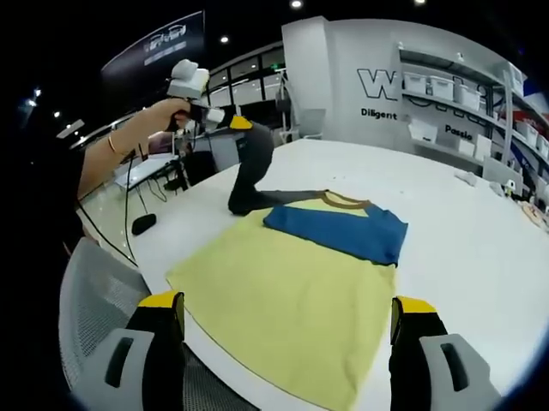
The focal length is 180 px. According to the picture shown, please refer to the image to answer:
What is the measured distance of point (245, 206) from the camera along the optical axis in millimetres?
456

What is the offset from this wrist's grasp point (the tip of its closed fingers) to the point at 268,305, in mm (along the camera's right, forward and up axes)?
(-35, 110, -76)

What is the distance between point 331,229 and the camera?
36.0 centimetres

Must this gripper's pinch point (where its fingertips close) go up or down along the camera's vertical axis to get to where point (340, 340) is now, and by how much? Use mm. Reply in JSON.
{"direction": "down", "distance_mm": 104}

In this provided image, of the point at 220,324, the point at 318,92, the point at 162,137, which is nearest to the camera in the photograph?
the point at 220,324

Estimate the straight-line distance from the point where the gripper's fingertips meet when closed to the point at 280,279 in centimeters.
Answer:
15.7

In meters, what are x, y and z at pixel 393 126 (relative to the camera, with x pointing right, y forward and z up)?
(1.519, 1.987, 1.235)

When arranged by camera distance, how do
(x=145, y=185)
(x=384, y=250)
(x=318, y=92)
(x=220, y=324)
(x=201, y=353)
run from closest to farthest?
1. (x=201, y=353)
2. (x=220, y=324)
3. (x=384, y=250)
4. (x=318, y=92)
5. (x=145, y=185)

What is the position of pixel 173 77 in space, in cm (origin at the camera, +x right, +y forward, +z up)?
(-19.4, 20.2, 24.0)

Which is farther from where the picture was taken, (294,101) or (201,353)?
(294,101)

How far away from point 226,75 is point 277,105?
236.5 centimetres

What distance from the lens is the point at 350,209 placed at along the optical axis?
1.364 feet

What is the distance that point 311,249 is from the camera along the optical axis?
0.33 m

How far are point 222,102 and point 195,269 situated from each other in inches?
189.40

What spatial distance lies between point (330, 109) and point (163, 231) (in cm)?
248.7

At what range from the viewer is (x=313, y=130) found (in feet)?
7.11

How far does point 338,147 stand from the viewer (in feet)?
3.08

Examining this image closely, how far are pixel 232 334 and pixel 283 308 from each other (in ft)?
0.27

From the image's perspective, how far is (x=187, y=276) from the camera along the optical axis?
0.943ft

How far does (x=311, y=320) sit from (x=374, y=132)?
2699 mm

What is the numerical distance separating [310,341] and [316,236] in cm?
20.2

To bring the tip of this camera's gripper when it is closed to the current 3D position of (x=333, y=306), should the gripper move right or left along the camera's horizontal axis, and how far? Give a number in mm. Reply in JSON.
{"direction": "right", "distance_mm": 57}

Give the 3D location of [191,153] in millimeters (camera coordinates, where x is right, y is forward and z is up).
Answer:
(-1425, 2402, 929)

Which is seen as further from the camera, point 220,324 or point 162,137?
point 162,137

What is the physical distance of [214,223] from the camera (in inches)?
16.66

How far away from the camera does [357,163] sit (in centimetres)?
70.4

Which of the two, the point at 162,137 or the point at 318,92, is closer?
the point at 162,137
